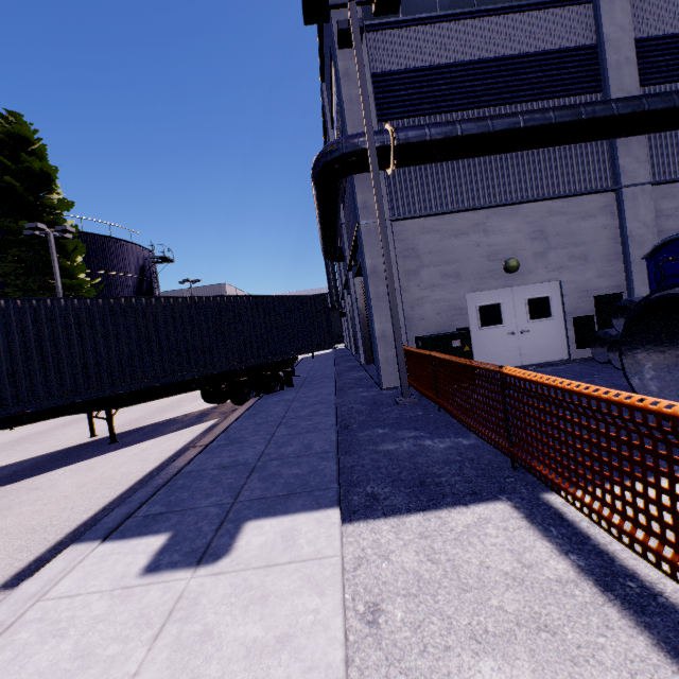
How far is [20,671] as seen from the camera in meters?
2.14

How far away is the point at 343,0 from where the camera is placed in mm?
8258

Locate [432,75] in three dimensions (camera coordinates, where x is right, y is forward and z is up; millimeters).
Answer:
(2822, 10320, 8014)

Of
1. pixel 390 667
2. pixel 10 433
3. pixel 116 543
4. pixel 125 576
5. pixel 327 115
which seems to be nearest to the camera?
pixel 390 667

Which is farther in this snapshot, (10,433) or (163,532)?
(10,433)

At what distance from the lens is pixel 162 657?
2094mm

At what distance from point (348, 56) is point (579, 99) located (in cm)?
718

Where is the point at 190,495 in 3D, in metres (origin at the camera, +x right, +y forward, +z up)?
(-1.92, 4.38, -2.02)

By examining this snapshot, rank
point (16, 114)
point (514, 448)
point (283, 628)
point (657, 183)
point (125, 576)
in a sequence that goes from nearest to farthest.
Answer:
point (283, 628), point (125, 576), point (514, 448), point (657, 183), point (16, 114)

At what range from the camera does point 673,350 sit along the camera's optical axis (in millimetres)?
5480

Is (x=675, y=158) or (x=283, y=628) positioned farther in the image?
(x=675, y=158)

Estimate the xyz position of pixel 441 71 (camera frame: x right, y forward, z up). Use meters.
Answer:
(3.11, 10.33, 8.15)

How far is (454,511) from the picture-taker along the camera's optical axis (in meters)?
3.45

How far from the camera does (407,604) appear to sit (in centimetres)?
240

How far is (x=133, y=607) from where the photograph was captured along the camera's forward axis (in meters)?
2.55

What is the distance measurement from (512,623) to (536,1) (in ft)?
50.4

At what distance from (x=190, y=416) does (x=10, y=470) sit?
14.3 ft

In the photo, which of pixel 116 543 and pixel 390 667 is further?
pixel 116 543

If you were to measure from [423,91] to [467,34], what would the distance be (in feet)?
7.13

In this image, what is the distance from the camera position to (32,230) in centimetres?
1905

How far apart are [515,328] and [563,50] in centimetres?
860

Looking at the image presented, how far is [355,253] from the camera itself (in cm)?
1393

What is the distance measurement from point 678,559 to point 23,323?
10.4m
